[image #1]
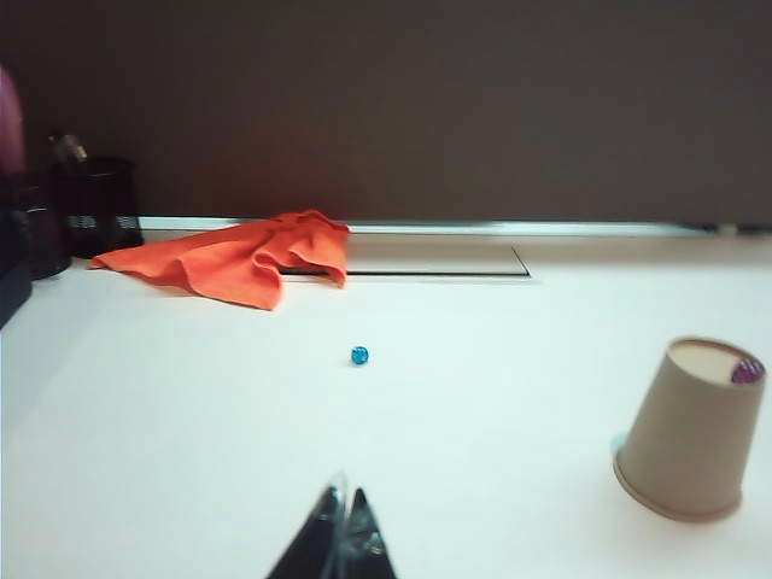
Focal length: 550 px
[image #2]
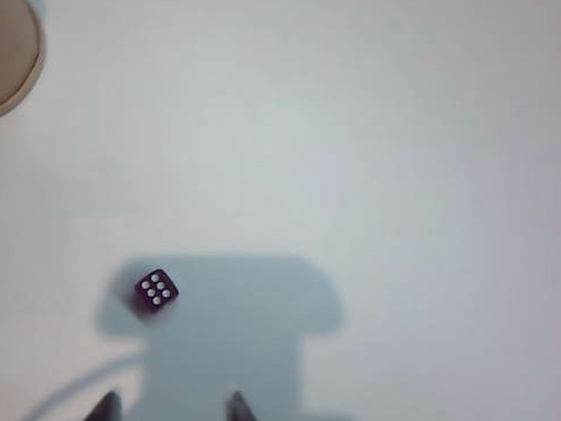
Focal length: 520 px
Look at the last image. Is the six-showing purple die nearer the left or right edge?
Left
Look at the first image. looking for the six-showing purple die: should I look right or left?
Right
